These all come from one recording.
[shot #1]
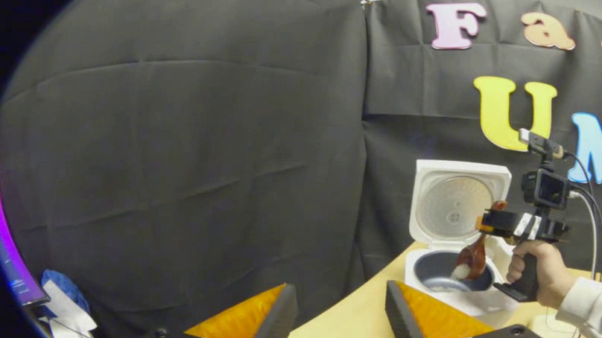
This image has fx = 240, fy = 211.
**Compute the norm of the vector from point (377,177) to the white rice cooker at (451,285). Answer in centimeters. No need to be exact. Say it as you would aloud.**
seventy-two centimetres

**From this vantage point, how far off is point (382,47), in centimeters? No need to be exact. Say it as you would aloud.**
one hundred ten centimetres

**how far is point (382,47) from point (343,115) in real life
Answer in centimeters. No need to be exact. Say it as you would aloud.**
fifty-three centimetres

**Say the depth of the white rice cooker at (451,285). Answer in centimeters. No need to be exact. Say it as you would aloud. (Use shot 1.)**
forty-nine centimetres

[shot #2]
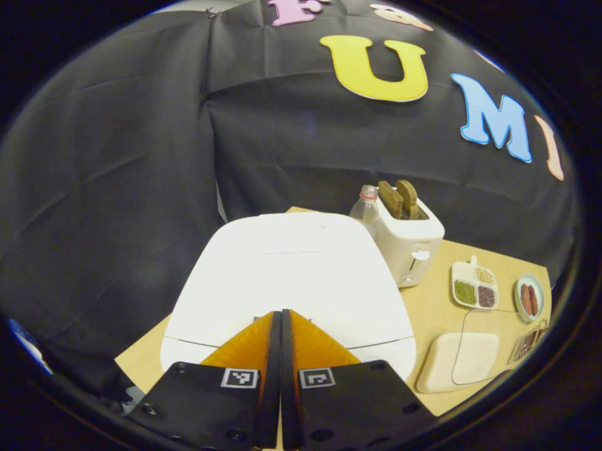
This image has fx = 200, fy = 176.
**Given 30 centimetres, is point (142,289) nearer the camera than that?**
nope

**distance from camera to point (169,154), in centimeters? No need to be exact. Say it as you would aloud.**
sixty centimetres

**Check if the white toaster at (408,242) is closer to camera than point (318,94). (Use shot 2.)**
yep

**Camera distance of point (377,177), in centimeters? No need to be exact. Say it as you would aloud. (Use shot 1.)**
one hundred fourteen centimetres

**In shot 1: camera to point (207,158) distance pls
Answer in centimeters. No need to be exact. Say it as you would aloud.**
sixty-seven centimetres

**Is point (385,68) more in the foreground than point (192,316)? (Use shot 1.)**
nope

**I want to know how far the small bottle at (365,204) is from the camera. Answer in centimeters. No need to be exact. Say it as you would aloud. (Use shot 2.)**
thirty-eight centimetres

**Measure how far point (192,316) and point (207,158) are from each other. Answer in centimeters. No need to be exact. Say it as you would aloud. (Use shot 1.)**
sixty-one centimetres

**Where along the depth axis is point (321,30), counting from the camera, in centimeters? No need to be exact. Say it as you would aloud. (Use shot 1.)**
ninety-two centimetres

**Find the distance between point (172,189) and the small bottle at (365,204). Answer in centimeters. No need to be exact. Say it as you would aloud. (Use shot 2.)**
sixty-nine centimetres

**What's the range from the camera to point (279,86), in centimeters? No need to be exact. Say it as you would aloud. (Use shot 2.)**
fifty-six centimetres

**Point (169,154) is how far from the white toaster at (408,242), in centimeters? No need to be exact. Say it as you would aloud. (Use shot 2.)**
eighty-two centimetres

